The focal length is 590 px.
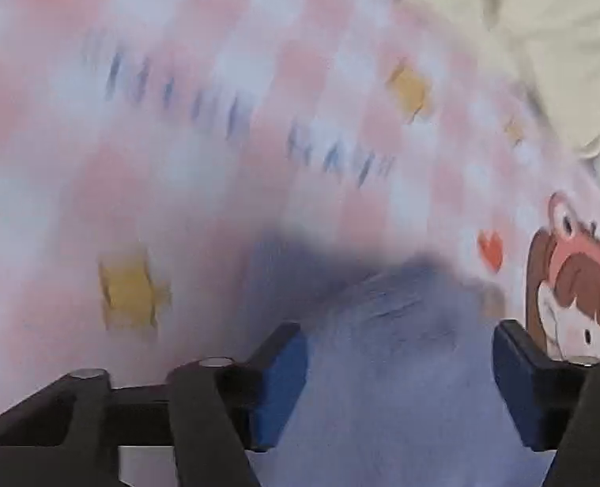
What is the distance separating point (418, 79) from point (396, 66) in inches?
0.73

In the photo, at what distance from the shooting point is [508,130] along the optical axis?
38.2cm

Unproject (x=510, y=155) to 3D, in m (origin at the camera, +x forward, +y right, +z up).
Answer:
(0.373, 0.139, 0.058)

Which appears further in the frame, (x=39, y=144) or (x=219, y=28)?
(x=219, y=28)

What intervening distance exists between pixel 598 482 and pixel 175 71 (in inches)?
8.16

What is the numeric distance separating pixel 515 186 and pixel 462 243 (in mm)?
87

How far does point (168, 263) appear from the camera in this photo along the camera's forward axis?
7.92 inches

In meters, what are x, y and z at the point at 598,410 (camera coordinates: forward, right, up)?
(0.078, 0.044, -0.026)

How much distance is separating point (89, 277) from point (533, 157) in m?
0.325

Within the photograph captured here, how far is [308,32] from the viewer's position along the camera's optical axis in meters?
0.280

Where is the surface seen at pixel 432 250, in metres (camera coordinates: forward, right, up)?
(0.292, 0.066, -0.004)

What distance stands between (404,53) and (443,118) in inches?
1.77

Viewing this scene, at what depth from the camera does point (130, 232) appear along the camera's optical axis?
195 mm

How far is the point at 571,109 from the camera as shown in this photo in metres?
0.414

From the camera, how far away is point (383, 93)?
0.993 feet

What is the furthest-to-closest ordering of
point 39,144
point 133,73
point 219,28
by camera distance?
point 219,28, point 133,73, point 39,144

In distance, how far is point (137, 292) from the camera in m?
0.191

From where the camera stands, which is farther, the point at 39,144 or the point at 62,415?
the point at 39,144

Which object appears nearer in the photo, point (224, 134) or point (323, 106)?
point (224, 134)

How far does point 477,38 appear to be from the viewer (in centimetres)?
37.3

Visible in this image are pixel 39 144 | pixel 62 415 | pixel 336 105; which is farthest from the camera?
pixel 336 105

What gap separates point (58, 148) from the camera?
0.185m

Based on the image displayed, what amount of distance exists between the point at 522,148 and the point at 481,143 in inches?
2.10
